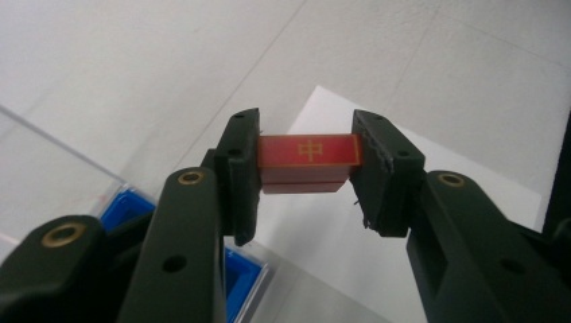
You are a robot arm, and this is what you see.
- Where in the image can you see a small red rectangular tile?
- [309, 154]
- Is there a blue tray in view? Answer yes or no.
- Yes.
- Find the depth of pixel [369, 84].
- 0.197 meters.
